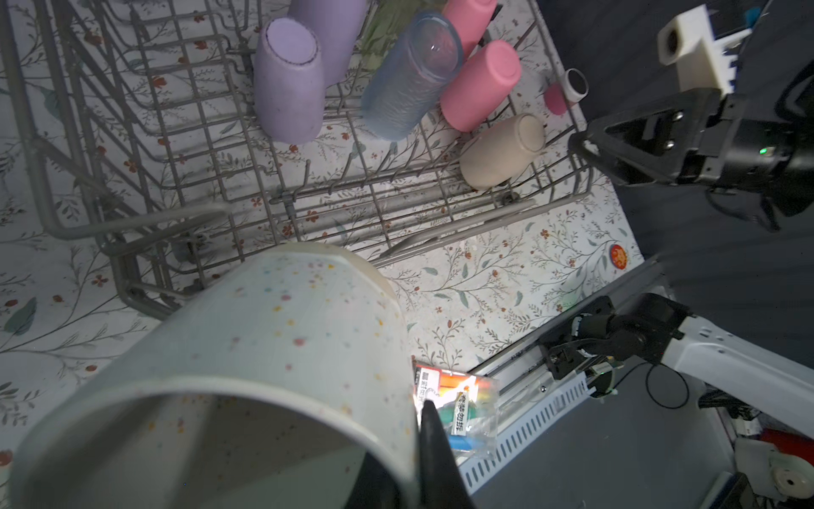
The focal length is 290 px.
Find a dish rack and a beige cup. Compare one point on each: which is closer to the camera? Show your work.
Dish rack: pixel (193, 193), depth ≈ 33.8 cm
Beige cup: pixel (504, 149), depth ≈ 37.7 cm
Compare the depths: 33.8 < 37.7
Closer to the camera: dish rack
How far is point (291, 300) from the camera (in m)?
0.079
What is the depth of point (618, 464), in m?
0.489
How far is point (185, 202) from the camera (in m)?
0.334
